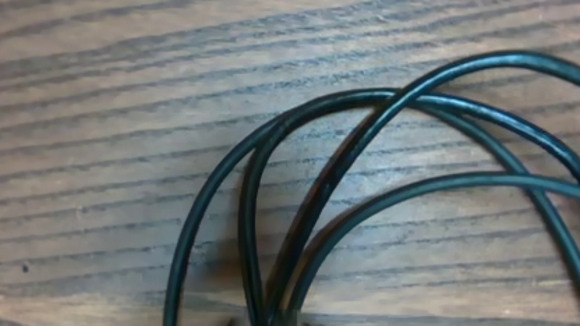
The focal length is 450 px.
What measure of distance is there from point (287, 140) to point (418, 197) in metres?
0.044

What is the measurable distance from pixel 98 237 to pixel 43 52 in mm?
61

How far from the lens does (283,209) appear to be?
139mm

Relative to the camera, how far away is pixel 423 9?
0.147 metres

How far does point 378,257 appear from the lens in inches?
5.48

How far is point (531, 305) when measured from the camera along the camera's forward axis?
140mm

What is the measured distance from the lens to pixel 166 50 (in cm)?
14.2

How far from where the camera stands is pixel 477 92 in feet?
0.477

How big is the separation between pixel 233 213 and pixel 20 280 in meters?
0.068

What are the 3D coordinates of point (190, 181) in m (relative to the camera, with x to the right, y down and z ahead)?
(-0.031, 0.006, 0.139)

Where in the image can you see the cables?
(430, 80)

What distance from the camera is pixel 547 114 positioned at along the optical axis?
14.6cm

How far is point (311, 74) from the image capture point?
5.64 inches

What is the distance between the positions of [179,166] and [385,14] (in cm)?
8.1

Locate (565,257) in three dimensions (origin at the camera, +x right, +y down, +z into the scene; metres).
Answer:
(0.086, 0.029, 0.142)
